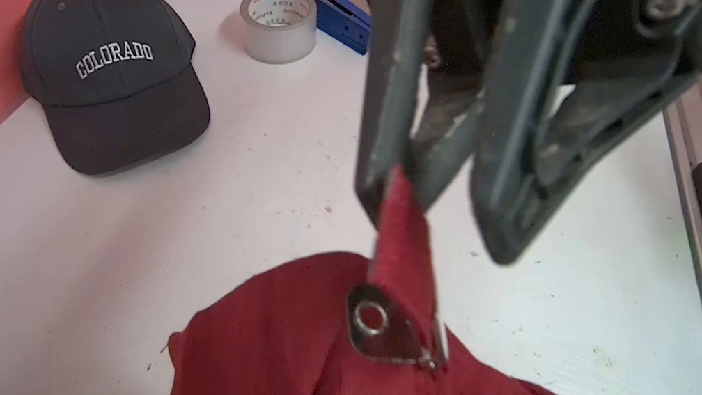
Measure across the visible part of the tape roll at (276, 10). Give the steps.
Physical size ≈ 8.9 cm
Edges: (245, 30), (316, 21)
Apparent size = √((316 - 245)² + (30 - 21)²) = 72 px
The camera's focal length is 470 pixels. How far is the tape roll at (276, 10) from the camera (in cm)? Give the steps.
Distance = focal length · physical size / apparent size = 470 · 8.9 / 72 = 58.1 cm
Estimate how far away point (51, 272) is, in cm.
40.9
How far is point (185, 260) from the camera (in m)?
0.41
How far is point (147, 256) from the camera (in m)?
0.42
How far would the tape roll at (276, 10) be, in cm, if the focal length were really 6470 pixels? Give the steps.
Distance = focal length · physical size / apparent size = 6470 · 8.9 / 72 = 799.8 cm
